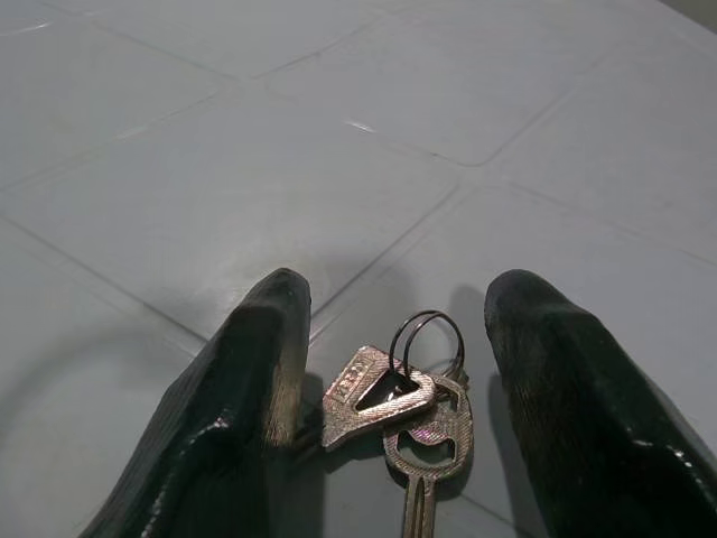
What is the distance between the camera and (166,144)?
6.53 inches

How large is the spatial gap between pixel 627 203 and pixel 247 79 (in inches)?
6.46

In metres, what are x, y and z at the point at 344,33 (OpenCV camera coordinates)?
(-0.006, -0.125, 0.243)

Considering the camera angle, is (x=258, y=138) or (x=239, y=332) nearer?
(x=239, y=332)

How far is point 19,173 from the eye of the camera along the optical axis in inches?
5.90

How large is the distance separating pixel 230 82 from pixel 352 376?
0.151 meters

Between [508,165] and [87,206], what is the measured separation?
0.147 m

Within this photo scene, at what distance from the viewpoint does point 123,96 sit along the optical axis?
185mm

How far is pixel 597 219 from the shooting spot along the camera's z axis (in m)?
0.157

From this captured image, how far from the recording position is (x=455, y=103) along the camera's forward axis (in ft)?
0.663

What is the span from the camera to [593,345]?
0.223 feet

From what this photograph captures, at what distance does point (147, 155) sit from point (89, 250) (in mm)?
47

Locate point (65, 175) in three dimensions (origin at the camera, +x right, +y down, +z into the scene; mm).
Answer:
(-96, -30, 151)

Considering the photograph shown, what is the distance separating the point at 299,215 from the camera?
14.6 centimetres

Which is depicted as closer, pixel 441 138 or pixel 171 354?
pixel 171 354

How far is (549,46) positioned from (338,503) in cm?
26.3

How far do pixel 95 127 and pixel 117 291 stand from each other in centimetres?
8.4

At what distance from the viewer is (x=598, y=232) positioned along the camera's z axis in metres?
0.152

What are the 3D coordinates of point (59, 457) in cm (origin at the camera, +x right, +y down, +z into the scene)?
(-5.9, 3.8, 9.2)

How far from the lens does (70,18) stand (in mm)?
230

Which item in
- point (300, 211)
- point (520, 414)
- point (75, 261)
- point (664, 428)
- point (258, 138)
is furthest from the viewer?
point (258, 138)

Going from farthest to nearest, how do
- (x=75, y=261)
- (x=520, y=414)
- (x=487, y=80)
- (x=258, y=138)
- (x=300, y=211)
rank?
(x=487, y=80)
(x=258, y=138)
(x=300, y=211)
(x=75, y=261)
(x=520, y=414)

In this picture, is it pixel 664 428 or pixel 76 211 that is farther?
pixel 76 211
